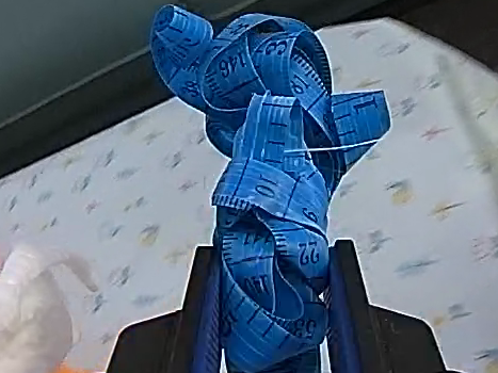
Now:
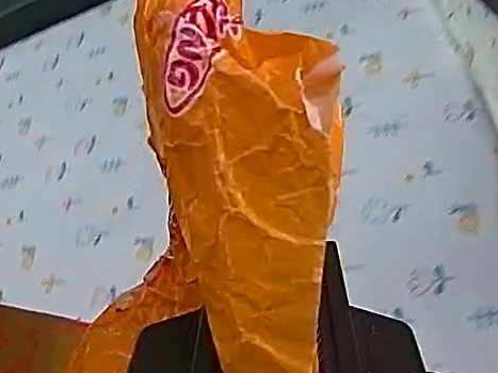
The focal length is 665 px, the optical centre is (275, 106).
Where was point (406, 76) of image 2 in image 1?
[434, 207]
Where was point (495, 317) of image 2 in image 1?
out of view
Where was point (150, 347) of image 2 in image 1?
on the gripper
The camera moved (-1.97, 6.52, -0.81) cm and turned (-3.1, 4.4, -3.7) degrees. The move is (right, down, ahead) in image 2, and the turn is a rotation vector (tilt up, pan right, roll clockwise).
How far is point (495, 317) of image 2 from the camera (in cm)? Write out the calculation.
Same point in image 1: out of view, so can't triangulate
Depth ≈ 29.8 cm
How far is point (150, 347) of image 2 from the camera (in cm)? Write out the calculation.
Same point in image 1: it moves with the camera, so can't triangulate
Depth ≈ 9.0 cm
